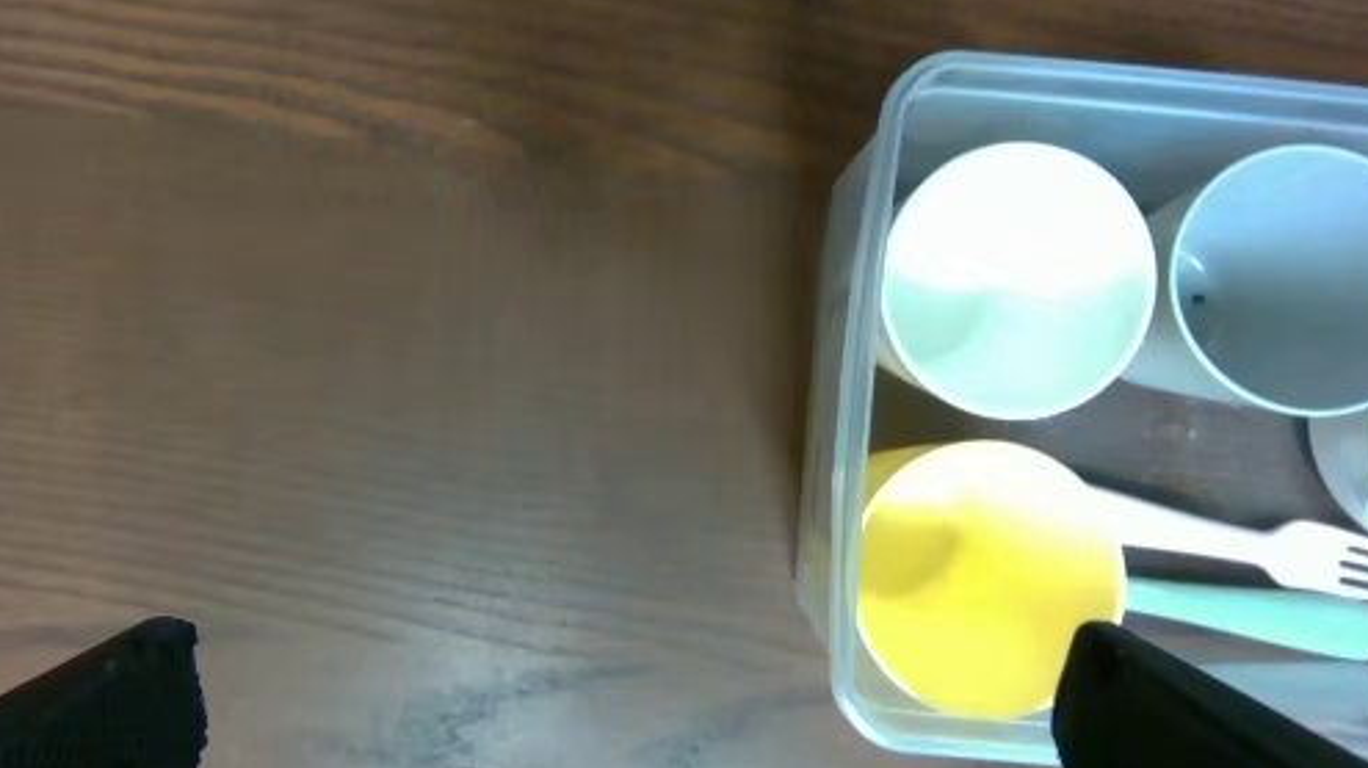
Query: Based on the image, is the white cup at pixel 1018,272 less than 3 cm across? True or false?
Result: false
Query: Going from the container at pixel 1209,457 to the white cup at pixel 1018,272, what are the camera-frame left/right, up/down and forward/back distances? I need it in cm. Count left and down and forward as positive.
Result: (+11.0, -6.1, -8.6)
